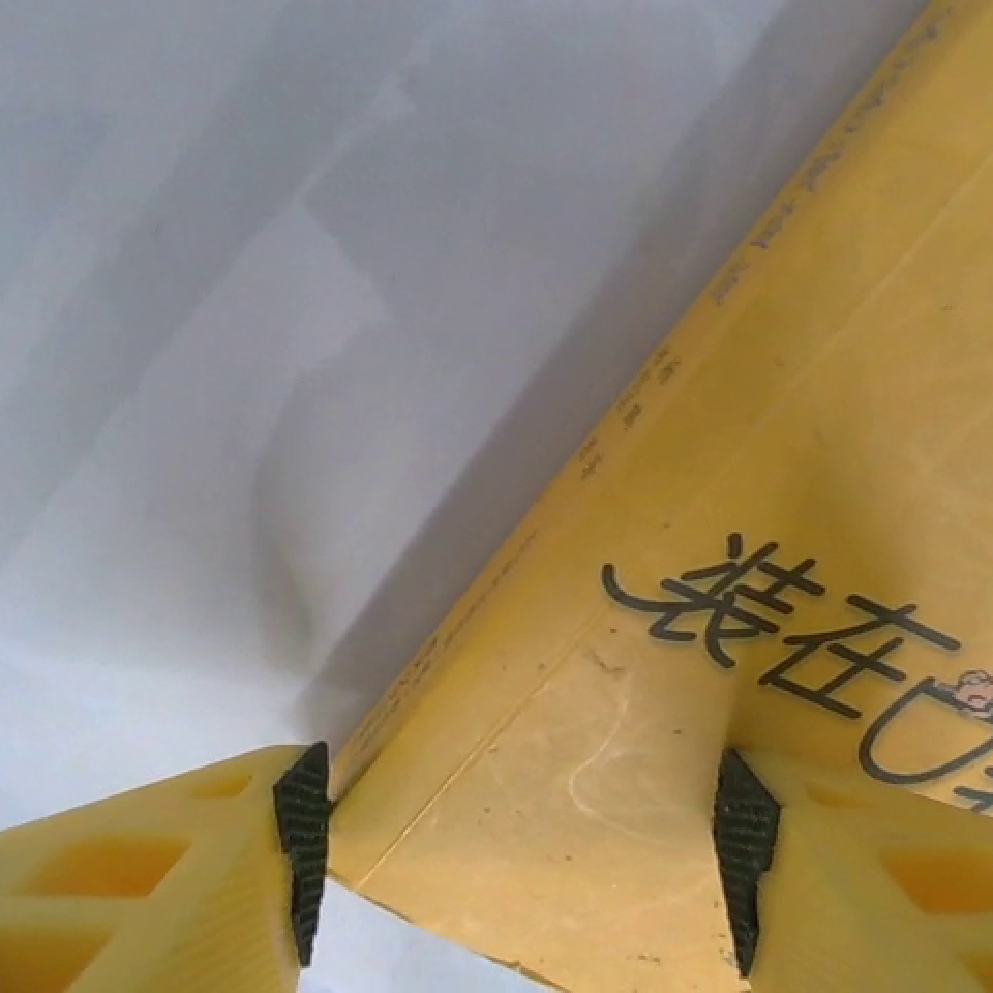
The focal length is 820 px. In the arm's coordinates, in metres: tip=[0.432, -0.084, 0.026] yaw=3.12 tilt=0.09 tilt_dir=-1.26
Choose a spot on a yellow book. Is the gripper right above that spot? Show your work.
Yellow book: at (865, 532)
Spot straight below the gripper: (527, 787)
Gap right in the picture ≈ 0.033 m
Gap up in the picture ≈ 0.034 m
Picture right, in the arm's axes = (cos(yaw), sin(yaw)) = (cos(3.12), sin(3.12)) = (-1.000, 0.022)
Picture up, in the arm's axes = (-sin(yaw), cos(yaw)) = (-0.022, -1.000)
Move = gap right × picture right + gap up × picture up = 0.033 × (-1.000, 0.022) + 0.034 × (-0.022, -1.000) = (-0.034, -0.033) m
New position = tip + move = (0.432, -0.084) + (-0.034, -0.033) = (0.398, -0.117) m
Length of the move = √((-0.034)² + (-0.033)²) = 0.047 m
Lined up (within 0.02 m)? 0.047 ≥ 0.02, so no
